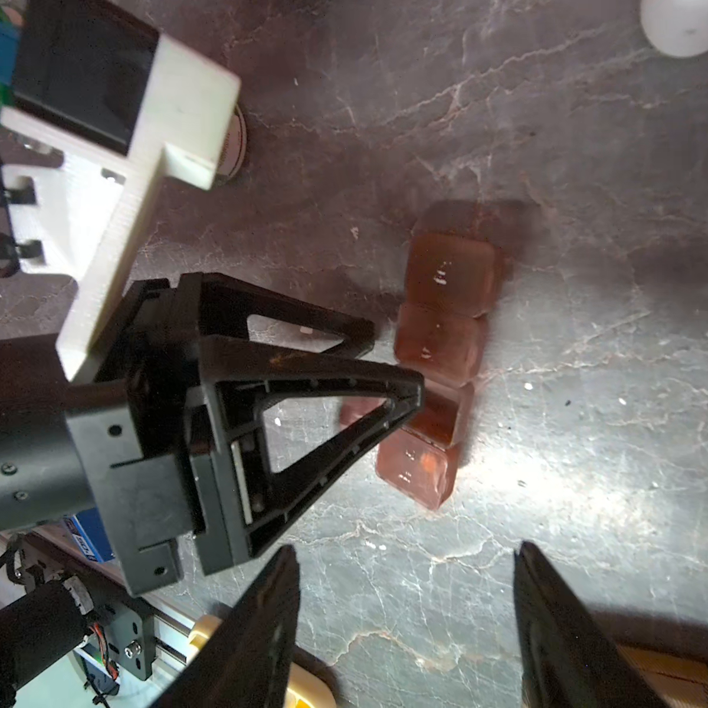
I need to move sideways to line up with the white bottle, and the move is 9.3 cm to the right.
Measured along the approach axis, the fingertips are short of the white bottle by 9.1 cm.
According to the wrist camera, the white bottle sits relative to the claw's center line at 11.4 cm up.
